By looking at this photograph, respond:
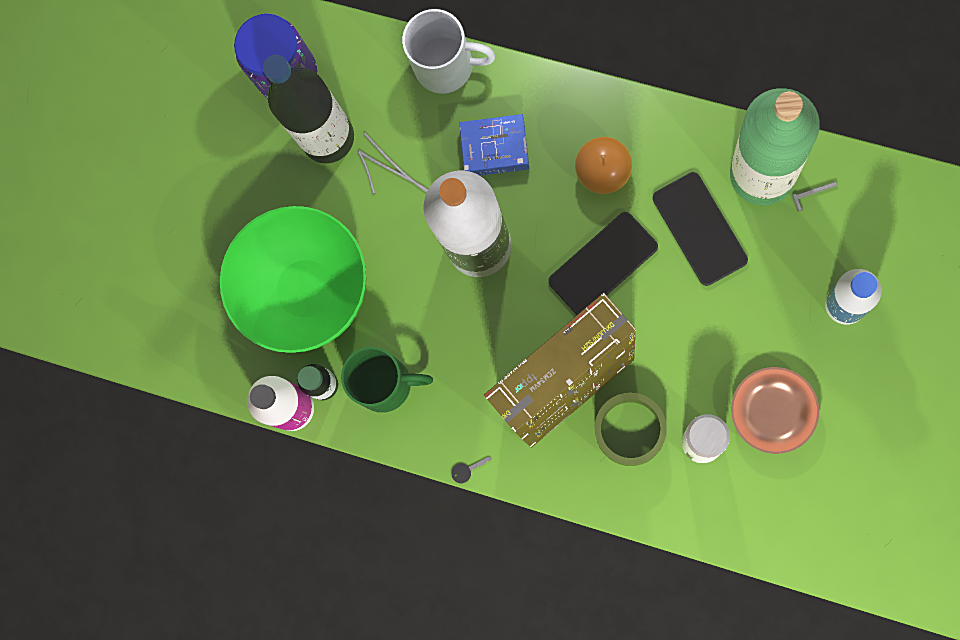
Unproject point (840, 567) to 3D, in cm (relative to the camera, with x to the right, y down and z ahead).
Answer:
(46.1, 31.7, 184.0)

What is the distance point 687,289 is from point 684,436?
21.9cm

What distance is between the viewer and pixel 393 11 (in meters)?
2.846

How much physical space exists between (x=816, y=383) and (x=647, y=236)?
29.3 centimetres

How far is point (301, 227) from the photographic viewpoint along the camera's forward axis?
194.4cm

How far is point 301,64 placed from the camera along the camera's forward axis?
1921 millimetres

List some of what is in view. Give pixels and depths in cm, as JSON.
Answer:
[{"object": "mug", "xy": [378, 379], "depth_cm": 193.2}]

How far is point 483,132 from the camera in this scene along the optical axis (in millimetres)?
1943

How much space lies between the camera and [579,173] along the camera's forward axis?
190.0 cm

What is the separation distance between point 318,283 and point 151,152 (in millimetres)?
309

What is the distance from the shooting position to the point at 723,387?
6.198 ft

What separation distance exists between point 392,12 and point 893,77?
0.976m

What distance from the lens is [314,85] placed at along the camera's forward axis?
5.860 feet

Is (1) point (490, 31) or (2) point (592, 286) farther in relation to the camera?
(1) point (490, 31)

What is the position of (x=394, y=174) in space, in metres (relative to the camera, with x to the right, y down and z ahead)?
(-0.117, -0.200, 1.977)

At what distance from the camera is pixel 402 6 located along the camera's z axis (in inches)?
112.04

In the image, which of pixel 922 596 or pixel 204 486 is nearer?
pixel 922 596

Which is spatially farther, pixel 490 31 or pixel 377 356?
pixel 490 31
